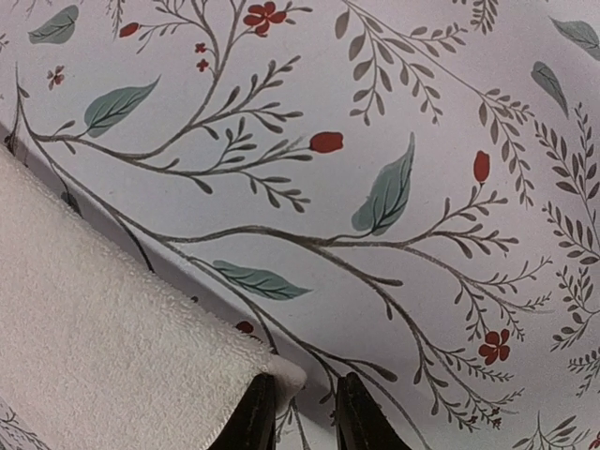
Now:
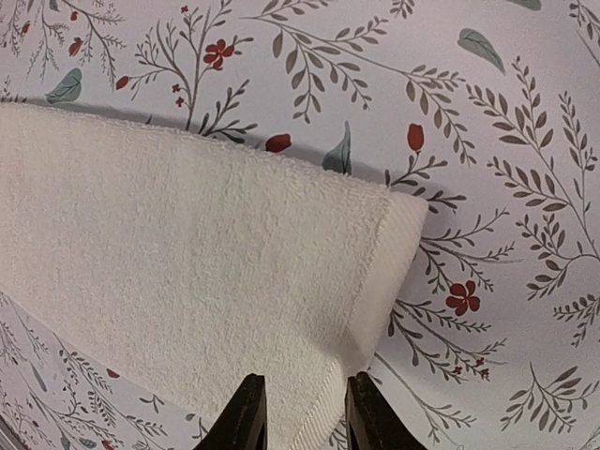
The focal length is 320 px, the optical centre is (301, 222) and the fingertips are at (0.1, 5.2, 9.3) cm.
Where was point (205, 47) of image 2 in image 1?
[248, 6]
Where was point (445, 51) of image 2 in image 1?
[520, 79]
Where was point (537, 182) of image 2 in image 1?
[580, 233]
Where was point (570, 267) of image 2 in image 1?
[590, 321]
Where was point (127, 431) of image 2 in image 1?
out of view
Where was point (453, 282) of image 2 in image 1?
[489, 330]
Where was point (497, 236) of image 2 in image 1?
[538, 285]
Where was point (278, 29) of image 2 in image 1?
[345, 7]
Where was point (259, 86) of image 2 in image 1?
[312, 67]
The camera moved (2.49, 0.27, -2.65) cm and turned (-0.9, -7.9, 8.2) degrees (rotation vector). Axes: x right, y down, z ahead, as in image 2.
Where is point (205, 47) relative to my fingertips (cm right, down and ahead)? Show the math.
Same point in image 1: (248, 6)
Lens distortion: large, but it has little effect on this depth
Without the rotation = (248, 6) rotated by (0.9, 7.9, -8.2) degrees = (262, 10)
Parallax in x = 262 - 205 = 57 px
Pixels from centre = 262 - 301 = -39 px
Depth = (focal length · move right - pixels from centre · move ahead) / parallax = (320 · 2.49 - (-39) · (-2.65)) / 57 = (796.8 - 103.35) / 57 = 693.45 / 57 = 12.2 cm
Right of the camera ≈ -4.2 cm
Down from the camera ≈ -7.7 cm
From the fingertips = (right, down, depth) - fingertips = (-4.2, -7.7, 12.2) - (0.1, 5.2, 9.3) = (-4.3, -12.9, 2.9) cm
Would closing now pinch that exact spot? no
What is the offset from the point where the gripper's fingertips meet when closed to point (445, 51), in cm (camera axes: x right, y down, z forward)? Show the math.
Same point in image 1: (520, 79)
Lens distortion: too large to triangulate
Estimated depth ≈ 10.1 cm
Right of the camera ≈ 5.5 cm
Down from the camera ≈ -6.5 cm
From the fingertips = (right, down, depth) - fingertips = (5.5, -6.5, 10.1) - (0.1, 5.2, 9.3) = (5.4, -11.7, 0.8) cm
Would closing now pinch that exact spot? no
